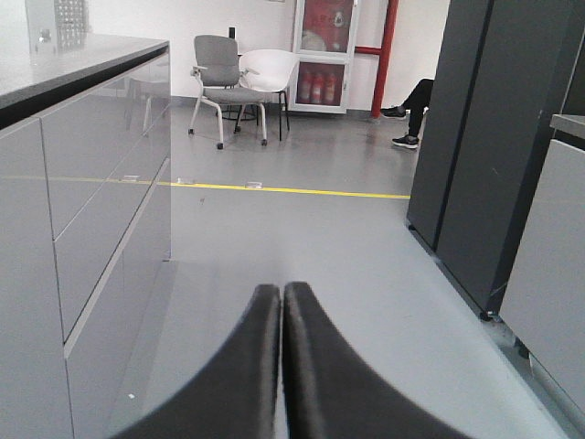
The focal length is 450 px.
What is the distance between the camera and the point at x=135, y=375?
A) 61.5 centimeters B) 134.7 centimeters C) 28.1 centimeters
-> B
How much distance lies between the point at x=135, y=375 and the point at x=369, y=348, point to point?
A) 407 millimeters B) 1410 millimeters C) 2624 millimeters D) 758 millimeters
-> D
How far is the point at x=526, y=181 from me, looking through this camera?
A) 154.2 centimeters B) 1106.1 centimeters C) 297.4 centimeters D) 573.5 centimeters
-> A
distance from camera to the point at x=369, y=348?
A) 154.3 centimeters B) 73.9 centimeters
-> A
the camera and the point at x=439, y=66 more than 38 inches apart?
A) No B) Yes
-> B
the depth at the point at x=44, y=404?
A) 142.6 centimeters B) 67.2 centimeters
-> B
